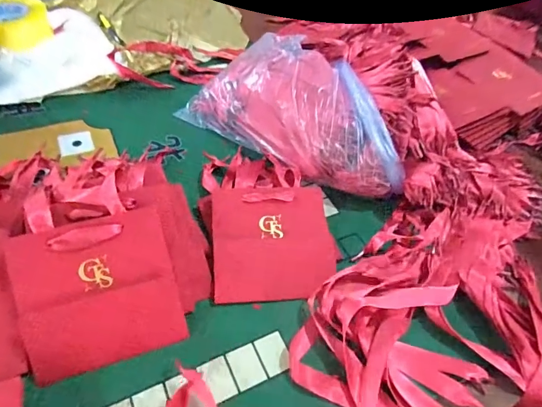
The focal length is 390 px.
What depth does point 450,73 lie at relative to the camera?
684 mm

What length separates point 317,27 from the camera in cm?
86.5

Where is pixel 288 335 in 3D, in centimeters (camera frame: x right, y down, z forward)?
(1.9, 14.1, 41.6)

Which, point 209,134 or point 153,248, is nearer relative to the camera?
point 153,248

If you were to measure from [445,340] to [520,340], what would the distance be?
7.3 cm

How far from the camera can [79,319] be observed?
0.372 m

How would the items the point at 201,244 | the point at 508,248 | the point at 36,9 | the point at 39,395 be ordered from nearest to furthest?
the point at 39,395
the point at 201,244
the point at 508,248
the point at 36,9

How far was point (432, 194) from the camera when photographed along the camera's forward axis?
0.484 m

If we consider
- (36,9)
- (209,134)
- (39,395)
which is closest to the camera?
(39,395)

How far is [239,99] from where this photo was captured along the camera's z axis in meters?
0.572

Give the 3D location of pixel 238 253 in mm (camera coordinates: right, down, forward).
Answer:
(-38, 58, 453)

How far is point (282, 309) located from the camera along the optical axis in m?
0.430

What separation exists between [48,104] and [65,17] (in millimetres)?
215

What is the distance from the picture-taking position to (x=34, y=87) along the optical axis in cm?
60.7

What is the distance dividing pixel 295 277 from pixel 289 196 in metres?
0.105

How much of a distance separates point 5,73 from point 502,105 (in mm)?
783

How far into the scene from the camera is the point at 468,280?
443mm

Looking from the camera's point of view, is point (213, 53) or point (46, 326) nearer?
point (46, 326)

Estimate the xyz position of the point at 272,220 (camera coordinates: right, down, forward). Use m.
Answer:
(0.002, 0.021, 0.478)

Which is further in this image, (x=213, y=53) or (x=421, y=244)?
(x=213, y=53)

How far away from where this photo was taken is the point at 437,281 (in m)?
0.446

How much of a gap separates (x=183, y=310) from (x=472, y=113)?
521 mm

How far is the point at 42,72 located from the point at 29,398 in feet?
1.620
